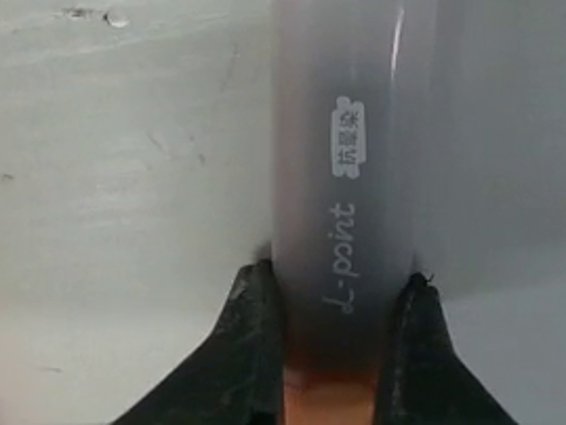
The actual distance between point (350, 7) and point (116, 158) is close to 4.9cm.
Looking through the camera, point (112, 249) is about 15.2cm away.
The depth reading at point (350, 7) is 11.6cm.
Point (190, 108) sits 13.6cm from the camera.
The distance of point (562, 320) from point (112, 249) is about 8.3cm.
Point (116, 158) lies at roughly 14.2cm from the camera.
